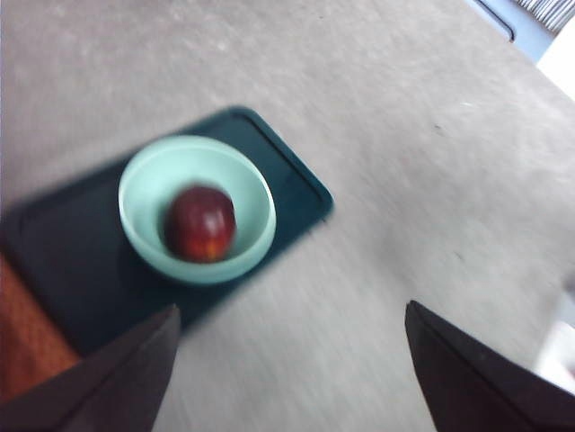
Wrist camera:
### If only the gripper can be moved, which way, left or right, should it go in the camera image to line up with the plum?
left

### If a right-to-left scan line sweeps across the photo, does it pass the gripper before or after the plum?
before

